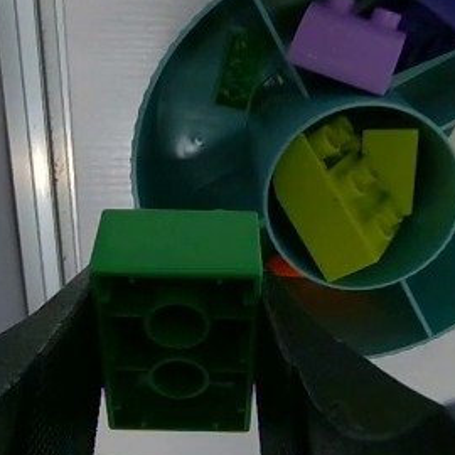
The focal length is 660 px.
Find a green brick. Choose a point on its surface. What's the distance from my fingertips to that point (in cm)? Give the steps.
Where the fingertips would meet: at (180, 278), depth ≈ 14.9 cm
Green brick: at (172, 272), depth ≈ 12.4 cm
Forward = object depth - fingertip depth = 12.4 - 14.9 = -2.5 cm
Right of the fingertips ≈ 0.0 cm
Down from the fingertips ≈ -0.4 cm
Total distance = √(forward² + right² + down²) = √((-2.5)² + 0.0² + (-0.4)²) = 2.5 cm
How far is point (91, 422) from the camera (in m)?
0.124
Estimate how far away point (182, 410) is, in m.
0.143
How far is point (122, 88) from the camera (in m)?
0.314
